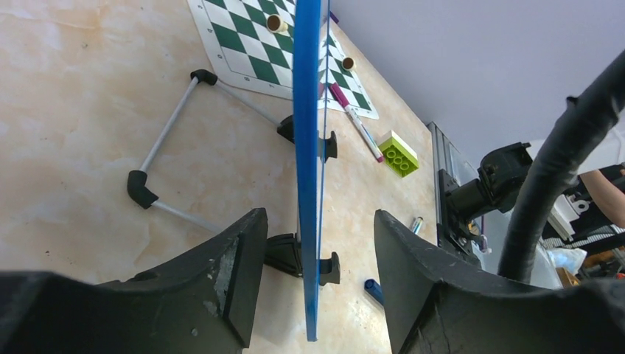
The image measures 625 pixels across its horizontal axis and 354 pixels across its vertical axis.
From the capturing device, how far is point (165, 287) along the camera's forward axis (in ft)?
0.198

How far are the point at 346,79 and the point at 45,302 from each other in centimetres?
56.2

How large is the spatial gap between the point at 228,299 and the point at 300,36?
2.83 inches

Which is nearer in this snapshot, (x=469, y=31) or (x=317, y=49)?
(x=317, y=49)

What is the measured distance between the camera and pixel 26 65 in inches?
7.70

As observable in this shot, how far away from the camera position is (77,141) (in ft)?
0.636

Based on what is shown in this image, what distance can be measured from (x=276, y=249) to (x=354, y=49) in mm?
576

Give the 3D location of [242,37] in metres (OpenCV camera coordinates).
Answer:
(-0.093, -0.171, 0.389)

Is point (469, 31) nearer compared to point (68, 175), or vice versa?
point (68, 175)

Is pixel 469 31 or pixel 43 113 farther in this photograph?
pixel 469 31

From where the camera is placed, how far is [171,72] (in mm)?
278

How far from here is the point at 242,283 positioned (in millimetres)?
101

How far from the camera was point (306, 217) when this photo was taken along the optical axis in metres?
0.103

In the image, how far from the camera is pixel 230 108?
0.309 meters

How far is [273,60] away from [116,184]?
0.273 m

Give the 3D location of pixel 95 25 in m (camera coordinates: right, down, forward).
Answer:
(-0.174, -0.119, 0.247)

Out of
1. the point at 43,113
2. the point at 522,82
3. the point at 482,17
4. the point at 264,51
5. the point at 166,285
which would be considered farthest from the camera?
the point at 522,82

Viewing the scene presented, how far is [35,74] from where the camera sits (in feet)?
0.645

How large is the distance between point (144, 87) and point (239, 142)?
0.288ft

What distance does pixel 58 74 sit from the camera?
0.678ft

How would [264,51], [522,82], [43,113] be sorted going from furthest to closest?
[522,82] > [264,51] > [43,113]

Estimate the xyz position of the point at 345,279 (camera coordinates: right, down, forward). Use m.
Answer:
(0.026, 0.096, 0.298)

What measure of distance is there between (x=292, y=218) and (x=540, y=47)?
0.699 m
